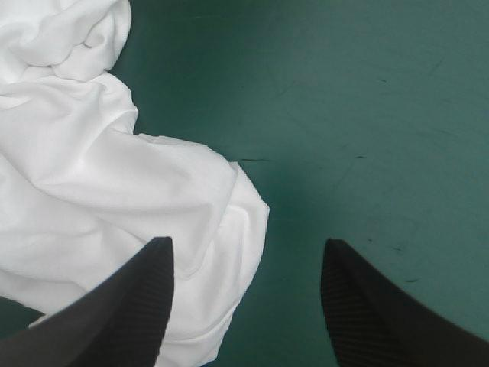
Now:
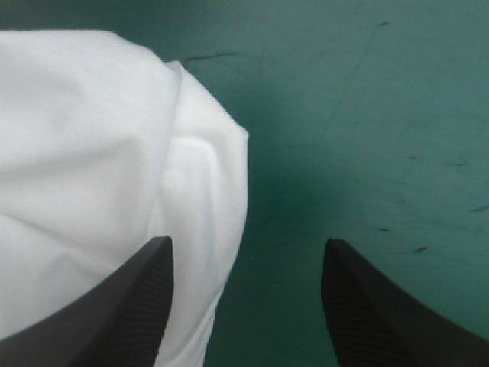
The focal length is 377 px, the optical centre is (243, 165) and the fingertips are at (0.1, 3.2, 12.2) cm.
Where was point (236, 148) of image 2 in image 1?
[261, 216]
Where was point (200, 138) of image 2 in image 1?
[242, 207]
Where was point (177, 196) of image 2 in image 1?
[224, 238]
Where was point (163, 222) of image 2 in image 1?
[214, 252]
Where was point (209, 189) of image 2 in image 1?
[242, 237]
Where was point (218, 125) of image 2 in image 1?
[253, 201]
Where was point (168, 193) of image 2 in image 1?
[220, 236]
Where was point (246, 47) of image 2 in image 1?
[276, 157]
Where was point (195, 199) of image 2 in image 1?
[233, 242]
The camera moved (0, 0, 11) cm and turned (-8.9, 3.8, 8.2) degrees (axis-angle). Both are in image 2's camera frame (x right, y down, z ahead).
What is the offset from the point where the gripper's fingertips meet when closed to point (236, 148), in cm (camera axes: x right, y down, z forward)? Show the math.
Same point in image 1: (261, 216)
Lens distortion: small
Corrected for the turn = (261, 216) rotated by (8.9, -3.8, -8.2) degrees = (239, 156)
Parallax in y = 156 - 148 = 8 px, too small to triangulate
Depth by eye: about 15.1 cm
Right of the camera = (x - centre x) * depth / focal length = (236 - 243) * 15.1 / 377 = -0.3 cm
Down from the camera = (y - centre y) * depth / focal length = (148 - 165) * 15.1 / 377 = -0.7 cm
From the fingertips = (right, down, depth) - fingertips = (-0.3, -0.7, 15.1) - (0.1, 3.2, 12.2) = (-0.4, -3.9, 2.9) cm
Between the fingers? no
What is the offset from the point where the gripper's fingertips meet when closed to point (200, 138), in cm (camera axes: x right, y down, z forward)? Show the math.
Same point in image 1: (242, 207)
Lens distortion: small, but the parallax is too slight for a reliable depth
Depth by eye: about 14.9 cm
Right of the camera = (x - centre x) * depth / focal length = (200 - 243) * 14.9 / 377 = -1.7 cm
Down from the camera = (y - centre y) * depth / focal length = (138 - 165) * 14.9 / 377 = -1.1 cm
From the fingertips = (right, down, depth) - fingertips = (-1.7, -1.1, 14.9) - (0.1, 3.2, 12.2) = (-1.8, -4.3, 2.7) cm
Between the fingers? no
